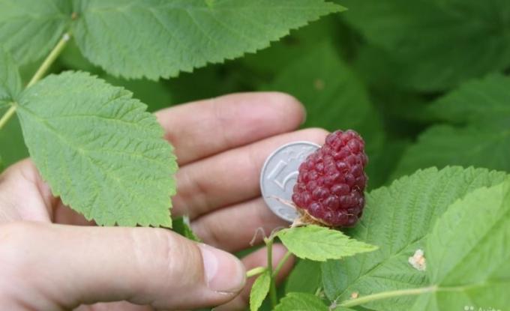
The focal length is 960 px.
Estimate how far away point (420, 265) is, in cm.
26.9
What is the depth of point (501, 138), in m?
0.349
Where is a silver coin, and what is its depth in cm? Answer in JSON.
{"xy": [283, 177], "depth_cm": 31.5}
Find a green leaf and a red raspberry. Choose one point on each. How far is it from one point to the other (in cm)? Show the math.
Green leaf: pixel (99, 150), depth ≈ 28.4 cm
Red raspberry: pixel (333, 181), depth ≈ 27.3 cm
Gap across the image ≈ 6.9 cm
Depth gap = 28.4 - 27.3 = 1.1 cm
Straight-line distance = √(gap across the image² + depth gap²) = √(6.9² + 1.1²) = 7.0 cm
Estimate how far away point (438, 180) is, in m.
0.278
